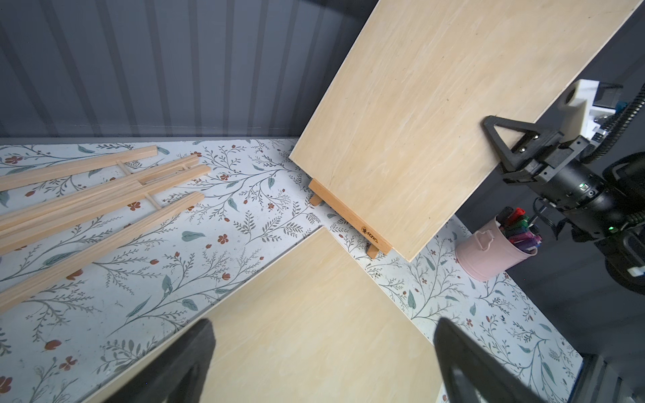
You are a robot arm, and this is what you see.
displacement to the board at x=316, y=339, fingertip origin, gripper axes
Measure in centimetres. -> left: 0.8 cm; down: 21.9 cm; forward: 14.0 cm
